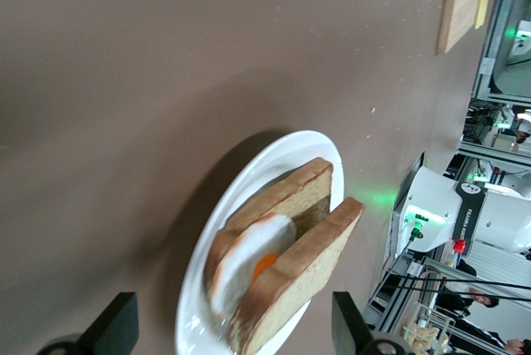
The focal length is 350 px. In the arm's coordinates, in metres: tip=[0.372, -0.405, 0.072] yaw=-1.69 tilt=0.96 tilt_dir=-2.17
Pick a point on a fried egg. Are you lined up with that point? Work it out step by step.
Fried egg: at (246, 261)
Spot straight below the gripper: (139, 240)
Offset right in the image ≈ 0.054 m
Offset up in the image ≈ -0.036 m
Image right, in the arm's axes = (cos(yaw), sin(yaw)) = (cos(-1.69), sin(-1.69)) = (-0.119, -0.993)
Image up, in the arm's axes = (-sin(yaw), cos(yaw)) = (0.993, -0.119)
Move = offset right × image right + offset up × image up = 0.054 × (-0.119, -0.993) + (-0.036) × (0.993, -0.119) = (-0.042, -0.049) m
Goal = tip + move = (0.372, -0.405) + (-0.042, -0.049) = (0.330, -0.454) m
Length of the move = √((-0.042)² + (-0.049)²) = 0.065 m
Lined up (within 0.02 m)? 0.065 ≥ 0.02, so no
